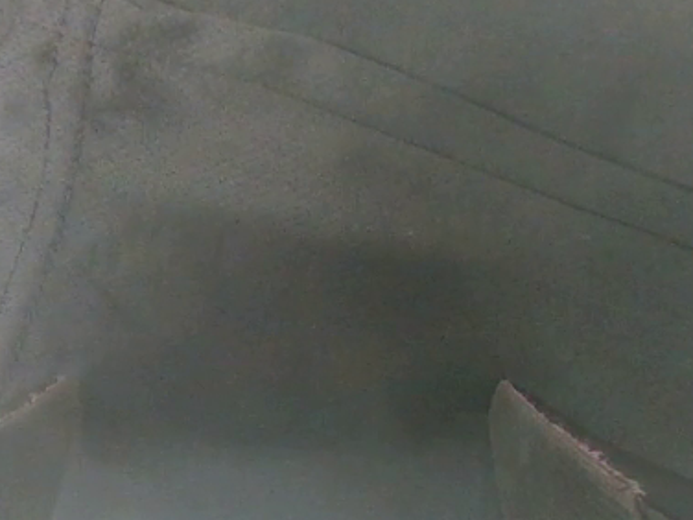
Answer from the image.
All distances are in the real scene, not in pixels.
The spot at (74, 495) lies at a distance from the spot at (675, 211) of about 14.6 centimetres.
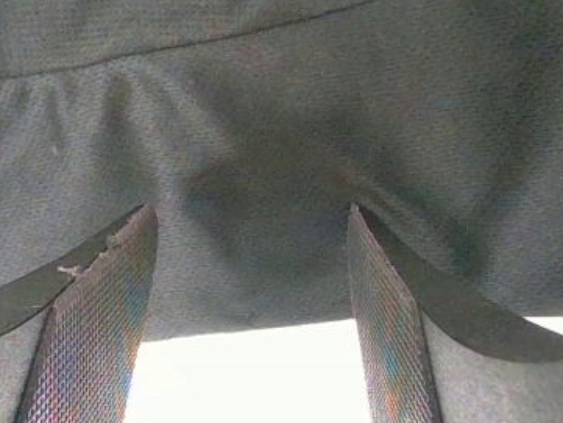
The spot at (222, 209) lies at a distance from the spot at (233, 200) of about 0.4 centimetres.
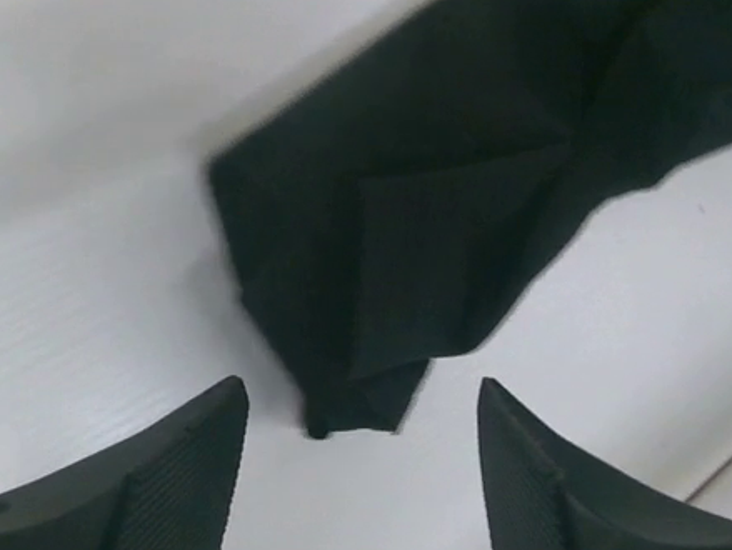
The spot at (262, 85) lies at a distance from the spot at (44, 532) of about 19.9 centimetres.
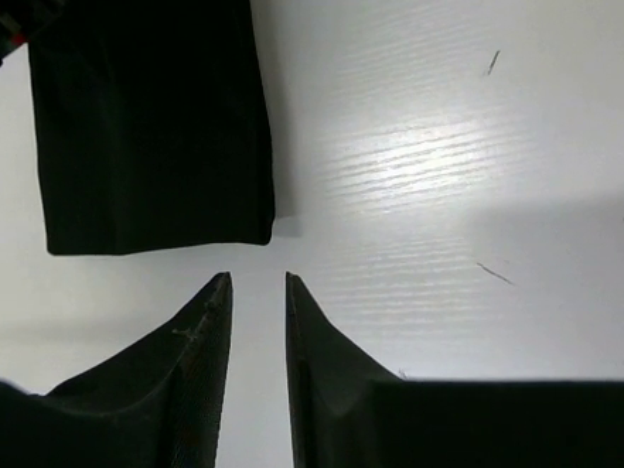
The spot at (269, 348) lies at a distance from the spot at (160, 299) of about 8.6 centimetres.
